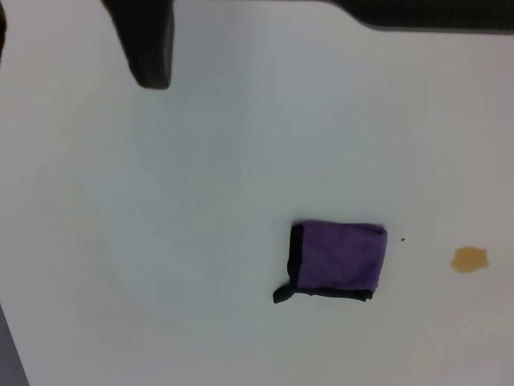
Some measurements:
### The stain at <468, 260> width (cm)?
4.2

